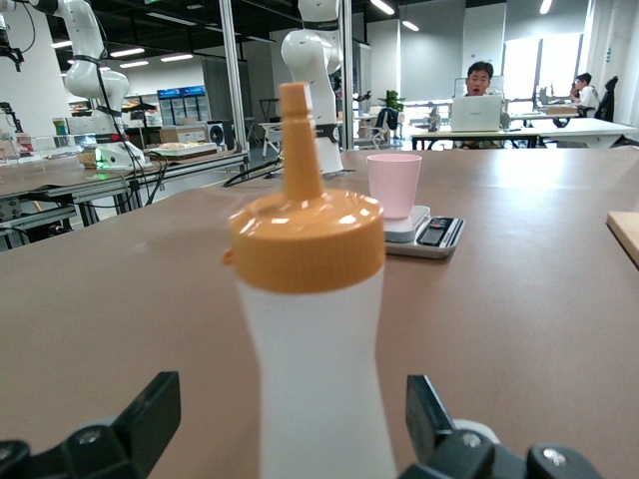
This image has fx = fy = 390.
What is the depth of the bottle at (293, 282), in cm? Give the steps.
Actual size ≈ 4.8 cm
Edge pixels: (238, 286), (382, 278)
Size in the image = √((382 − 238)² + (286 − 278)²) = 144 px
Depth = focal length × actual size / size in the image = 390 × 4.8 / 144 = 13.0 cm
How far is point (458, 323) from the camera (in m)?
0.348
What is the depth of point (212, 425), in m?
0.247
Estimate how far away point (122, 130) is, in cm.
158.9
